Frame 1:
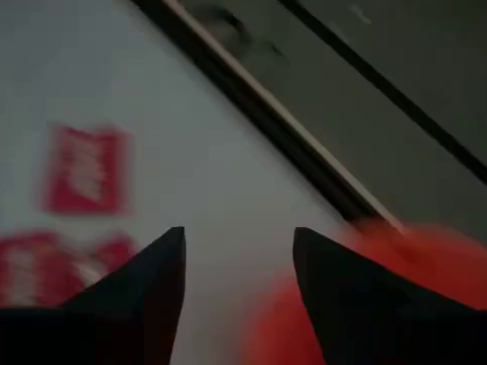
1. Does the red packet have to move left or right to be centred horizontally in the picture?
Right
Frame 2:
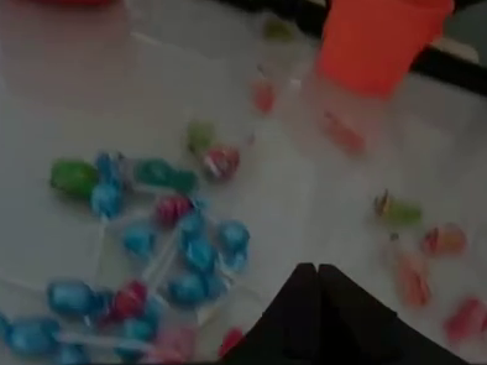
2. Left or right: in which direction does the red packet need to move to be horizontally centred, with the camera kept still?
Left
